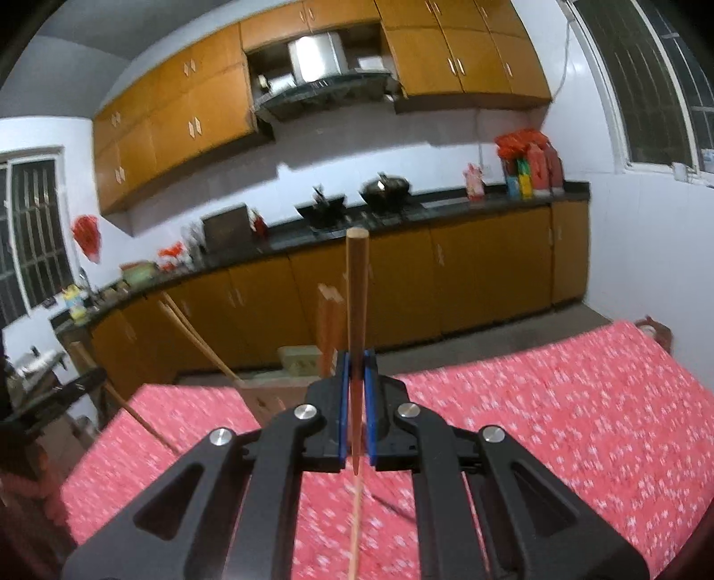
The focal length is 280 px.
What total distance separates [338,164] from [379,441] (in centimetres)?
194.0

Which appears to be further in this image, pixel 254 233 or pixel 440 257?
pixel 254 233

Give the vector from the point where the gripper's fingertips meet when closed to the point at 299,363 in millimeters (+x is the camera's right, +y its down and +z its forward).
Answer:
(-75, 58, 217)

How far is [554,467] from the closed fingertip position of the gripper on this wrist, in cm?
31.0

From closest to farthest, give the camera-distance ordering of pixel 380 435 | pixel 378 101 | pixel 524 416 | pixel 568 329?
pixel 380 435 < pixel 524 416 < pixel 568 329 < pixel 378 101

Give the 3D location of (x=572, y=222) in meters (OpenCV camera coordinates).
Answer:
(1.365, -0.431, 1.290)

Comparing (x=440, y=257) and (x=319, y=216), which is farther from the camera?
(x=319, y=216)

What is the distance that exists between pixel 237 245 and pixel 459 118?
190.9 centimetres

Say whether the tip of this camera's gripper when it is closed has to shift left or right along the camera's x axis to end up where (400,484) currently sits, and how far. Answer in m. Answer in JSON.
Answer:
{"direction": "right", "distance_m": 0.053}

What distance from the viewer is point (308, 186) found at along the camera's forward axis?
1824 millimetres

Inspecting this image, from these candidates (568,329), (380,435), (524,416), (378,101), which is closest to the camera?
(380,435)

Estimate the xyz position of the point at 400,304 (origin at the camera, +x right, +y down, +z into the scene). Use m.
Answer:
(0.248, 0.073, 1.499)

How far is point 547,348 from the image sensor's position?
0.427 meters

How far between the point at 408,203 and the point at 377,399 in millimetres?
1898

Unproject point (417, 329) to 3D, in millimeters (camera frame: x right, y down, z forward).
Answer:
(356, 221, 1555)

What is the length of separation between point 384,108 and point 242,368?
6.732 feet

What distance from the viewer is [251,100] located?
1297mm

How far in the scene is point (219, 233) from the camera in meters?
1.874

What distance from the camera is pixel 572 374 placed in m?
0.343

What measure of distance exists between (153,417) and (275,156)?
5.993 feet

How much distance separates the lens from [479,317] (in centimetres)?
152.5

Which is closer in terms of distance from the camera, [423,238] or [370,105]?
[423,238]

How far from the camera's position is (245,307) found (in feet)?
4.967

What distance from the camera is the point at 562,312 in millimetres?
1491

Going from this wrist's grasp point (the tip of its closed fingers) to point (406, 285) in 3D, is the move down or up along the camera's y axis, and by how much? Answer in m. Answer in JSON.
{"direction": "up", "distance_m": 0.066}

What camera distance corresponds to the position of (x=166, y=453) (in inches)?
13.34

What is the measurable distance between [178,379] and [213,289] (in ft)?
2.863
